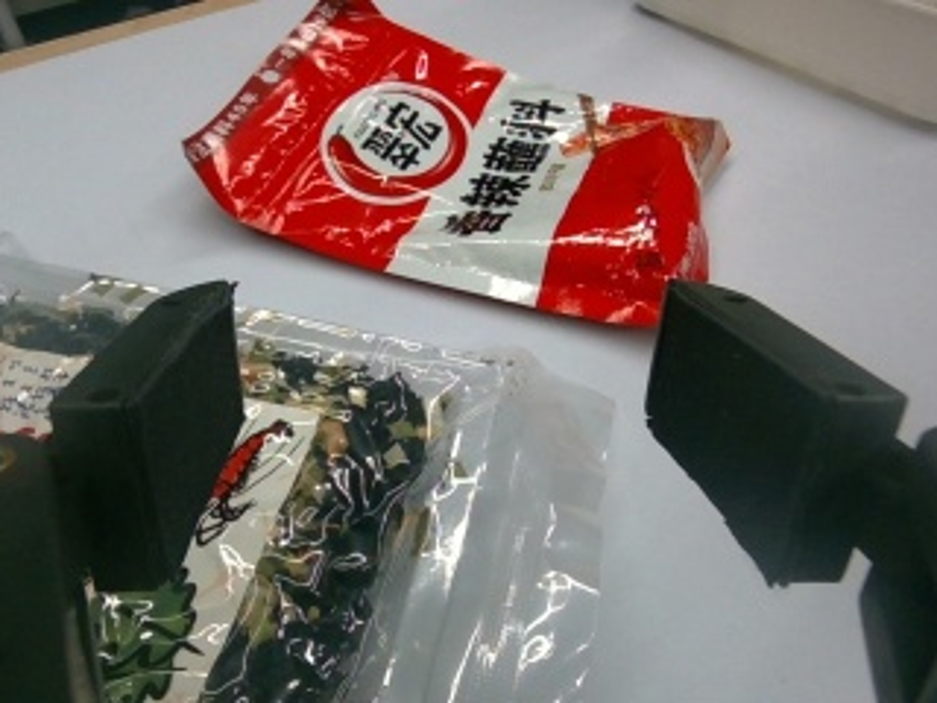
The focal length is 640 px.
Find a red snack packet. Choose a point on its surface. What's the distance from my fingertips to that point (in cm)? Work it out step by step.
Where the fingertips would meet: at (434, 324), depth ≈ 10.8 cm
Red snack packet: at (452, 174), depth ≈ 28.1 cm
Forward = object depth − fingertip depth = 28.1 − 10.8 = 17.3 cm
Right of the fingertips ≈ 1.5 cm
Down from the fingertips ≈ -7.4 cm
Distance = √(forward² + right² + down²) = √(17.3² + 1.5² + (-7.4)²) = 18.9 cm
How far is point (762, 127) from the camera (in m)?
0.321
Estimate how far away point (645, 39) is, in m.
0.389
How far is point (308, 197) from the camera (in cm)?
26.2
